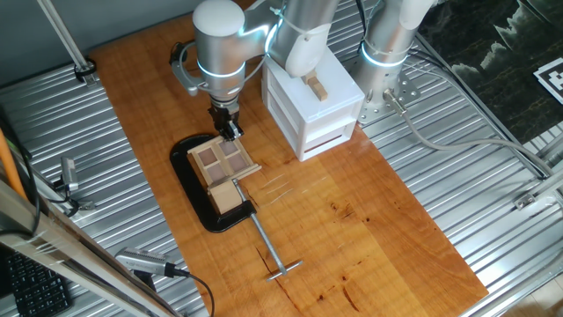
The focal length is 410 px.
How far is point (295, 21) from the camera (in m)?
0.742
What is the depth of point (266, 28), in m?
0.782
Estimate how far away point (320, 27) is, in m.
0.745
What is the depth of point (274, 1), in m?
0.816
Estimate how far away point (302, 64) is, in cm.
78.7
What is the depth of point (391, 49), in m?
1.032
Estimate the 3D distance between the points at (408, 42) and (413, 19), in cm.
9.0
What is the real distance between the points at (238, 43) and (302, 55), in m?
0.124
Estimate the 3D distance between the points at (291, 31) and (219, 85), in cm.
20.1
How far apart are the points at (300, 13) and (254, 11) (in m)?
0.100
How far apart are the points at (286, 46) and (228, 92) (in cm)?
18.2
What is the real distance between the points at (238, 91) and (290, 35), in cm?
19.8
